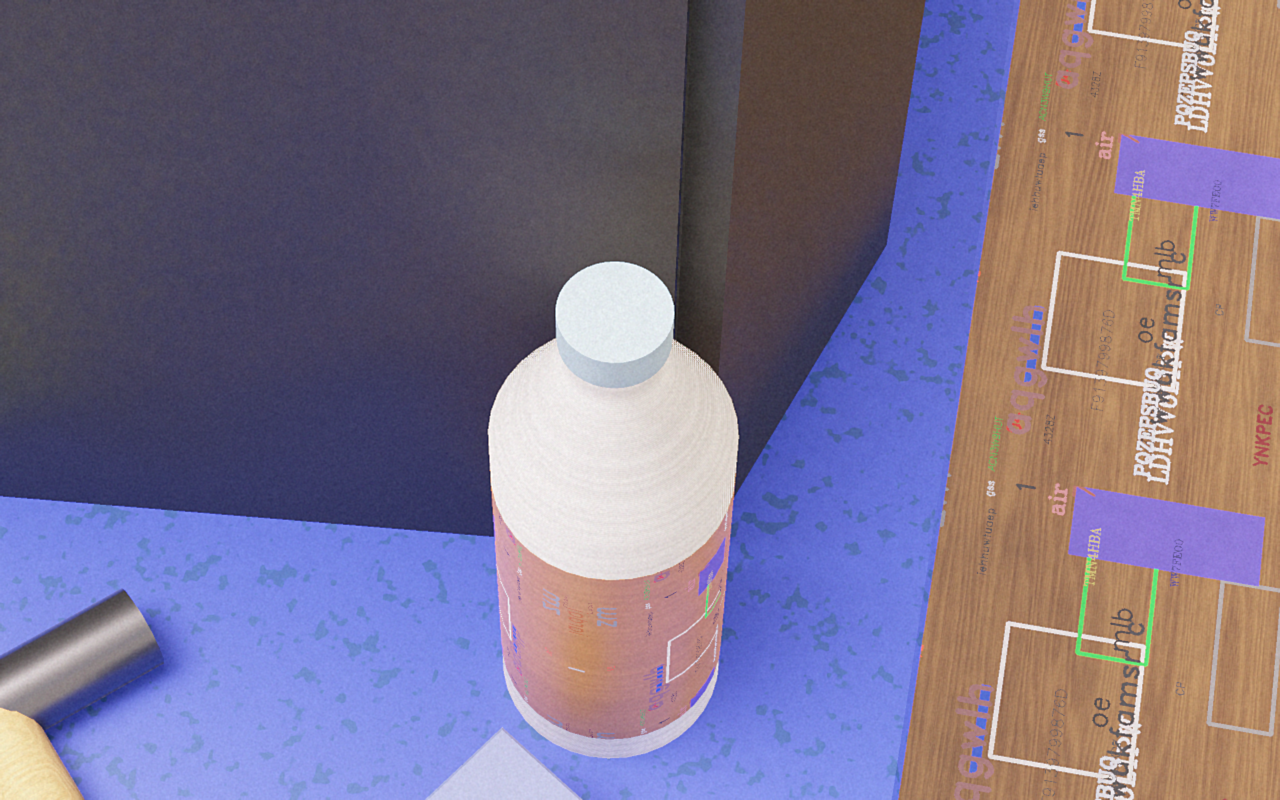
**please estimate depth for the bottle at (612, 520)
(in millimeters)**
781 mm, roughly.

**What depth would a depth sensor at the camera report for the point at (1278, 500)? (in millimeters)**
1817 mm, roughly.

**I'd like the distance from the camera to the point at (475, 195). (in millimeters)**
Its depth is about 777 mm.

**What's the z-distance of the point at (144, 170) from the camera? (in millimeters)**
It's about 780 mm away.

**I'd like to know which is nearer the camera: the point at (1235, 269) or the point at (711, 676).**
The point at (711, 676), it seems.

